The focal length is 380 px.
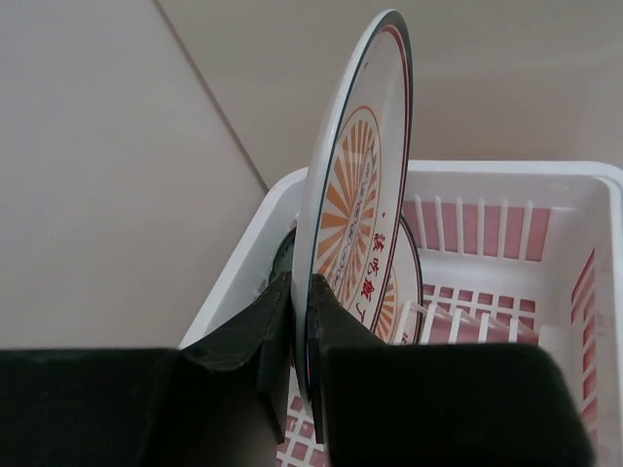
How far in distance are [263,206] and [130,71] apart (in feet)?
0.68

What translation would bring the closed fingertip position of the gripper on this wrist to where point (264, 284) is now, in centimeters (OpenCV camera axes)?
(-4.4, 3.0, 23.4)

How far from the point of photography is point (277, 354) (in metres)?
0.08

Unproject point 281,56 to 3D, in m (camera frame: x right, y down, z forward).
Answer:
(-0.036, -0.199, 0.415)

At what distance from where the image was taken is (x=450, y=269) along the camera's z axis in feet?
1.41

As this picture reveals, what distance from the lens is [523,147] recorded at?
15.37 inches

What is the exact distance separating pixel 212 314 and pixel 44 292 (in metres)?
0.17

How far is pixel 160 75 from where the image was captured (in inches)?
17.29

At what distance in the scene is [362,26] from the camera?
13.94 inches

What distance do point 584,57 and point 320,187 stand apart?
0.32 m

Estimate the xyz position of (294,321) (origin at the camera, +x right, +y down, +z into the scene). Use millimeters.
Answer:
(-6, 25, 116)

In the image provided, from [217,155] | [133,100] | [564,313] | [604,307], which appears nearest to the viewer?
[604,307]

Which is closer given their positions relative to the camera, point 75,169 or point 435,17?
point 435,17

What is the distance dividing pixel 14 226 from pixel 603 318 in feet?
1.52

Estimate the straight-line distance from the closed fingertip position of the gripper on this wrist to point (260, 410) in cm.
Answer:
9.1

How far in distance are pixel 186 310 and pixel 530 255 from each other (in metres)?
0.42

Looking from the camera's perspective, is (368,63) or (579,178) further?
(579,178)

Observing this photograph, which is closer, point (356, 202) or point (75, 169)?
point (356, 202)

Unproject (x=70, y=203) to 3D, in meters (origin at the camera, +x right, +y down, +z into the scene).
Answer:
(-0.238, -0.034, 0.369)

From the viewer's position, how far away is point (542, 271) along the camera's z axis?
384mm

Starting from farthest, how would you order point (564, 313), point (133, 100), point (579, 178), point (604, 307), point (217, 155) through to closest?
point (217, 155)
point (133, 100)
point (564, 313)
point (579, 178)
point (604, 307)

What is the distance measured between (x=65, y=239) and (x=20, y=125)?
4.30 inches

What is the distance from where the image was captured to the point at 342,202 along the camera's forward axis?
172mm

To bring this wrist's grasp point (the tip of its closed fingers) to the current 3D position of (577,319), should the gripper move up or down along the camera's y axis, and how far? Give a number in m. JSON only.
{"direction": "down", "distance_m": 0.050}

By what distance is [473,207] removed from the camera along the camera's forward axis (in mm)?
362

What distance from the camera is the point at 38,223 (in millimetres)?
347

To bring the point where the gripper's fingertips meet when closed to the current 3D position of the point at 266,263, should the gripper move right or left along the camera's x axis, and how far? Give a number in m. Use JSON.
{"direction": "left", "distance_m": 0.042}
